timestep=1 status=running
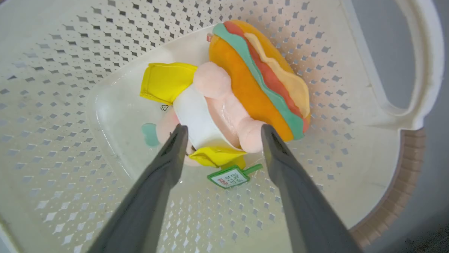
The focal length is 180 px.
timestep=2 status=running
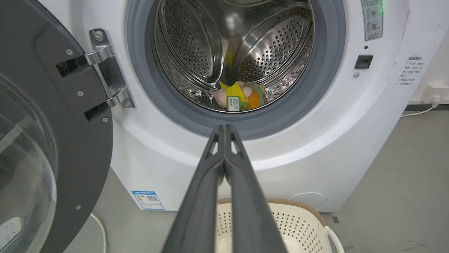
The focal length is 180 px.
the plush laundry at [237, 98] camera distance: 53.8 centimetres.
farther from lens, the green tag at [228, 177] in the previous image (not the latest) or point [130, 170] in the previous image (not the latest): Point [130, 170] in the previous image (not the latest).
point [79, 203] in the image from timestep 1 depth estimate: 19.2 centimetres.
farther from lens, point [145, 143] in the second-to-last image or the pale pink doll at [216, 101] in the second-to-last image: Point [145, 143] in the second-to-last image.
